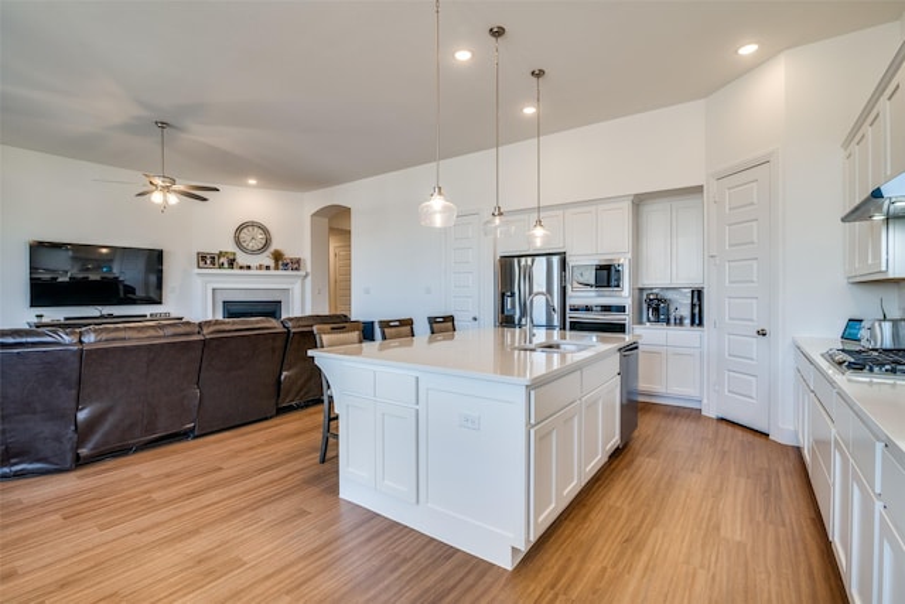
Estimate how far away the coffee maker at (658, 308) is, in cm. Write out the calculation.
Edge pixels: (656, 292), (656, 323)
Actual size ≈ 35.6 cm
Size in pixels = 323 - 292 = 31 px
Focal length ≈ 420 px
Depth = focal length × actual size / size in pixels = 420 × 35.6 / 31 = 482.3 cm
